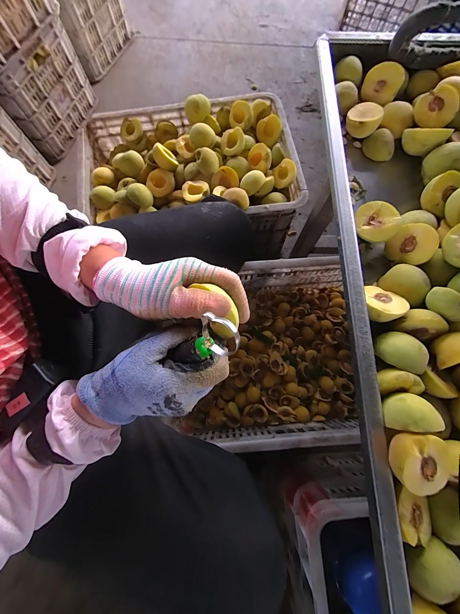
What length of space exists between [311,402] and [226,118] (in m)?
0.740

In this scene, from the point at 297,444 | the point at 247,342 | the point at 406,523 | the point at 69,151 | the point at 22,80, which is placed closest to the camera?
the point at 406,523

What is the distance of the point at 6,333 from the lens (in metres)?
0.246

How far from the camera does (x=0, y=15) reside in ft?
2.069

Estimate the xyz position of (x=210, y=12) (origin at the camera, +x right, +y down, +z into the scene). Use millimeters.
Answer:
(-87, -1341, 1134)

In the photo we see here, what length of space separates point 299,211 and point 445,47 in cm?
45.8

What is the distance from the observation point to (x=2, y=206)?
0.239 meters

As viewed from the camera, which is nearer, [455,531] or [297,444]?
[455,531]

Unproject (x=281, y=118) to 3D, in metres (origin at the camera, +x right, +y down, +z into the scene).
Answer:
(0.132, -0.479, 0.632)

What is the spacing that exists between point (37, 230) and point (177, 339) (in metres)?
0.178

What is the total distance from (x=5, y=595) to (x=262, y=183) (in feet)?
3.892

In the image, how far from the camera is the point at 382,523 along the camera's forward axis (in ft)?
0.858

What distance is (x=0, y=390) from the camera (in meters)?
0.241

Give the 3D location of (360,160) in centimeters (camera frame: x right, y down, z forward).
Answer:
(23.7, -26.5, 45.1)

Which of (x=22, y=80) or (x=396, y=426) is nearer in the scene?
(x=396, y=426)

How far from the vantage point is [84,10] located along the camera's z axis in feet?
2.905

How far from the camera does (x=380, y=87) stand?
0.453 m

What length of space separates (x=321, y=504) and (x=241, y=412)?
0.682 feet

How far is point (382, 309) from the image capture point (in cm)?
32.3

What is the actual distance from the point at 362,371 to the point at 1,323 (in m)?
0.399

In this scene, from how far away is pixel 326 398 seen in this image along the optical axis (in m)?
0.549

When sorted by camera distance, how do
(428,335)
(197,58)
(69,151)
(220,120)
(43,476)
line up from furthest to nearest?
(197,58) → (69,151) → (220,120) → (428,335) → (43,476)

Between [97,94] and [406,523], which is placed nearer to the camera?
[406,523]
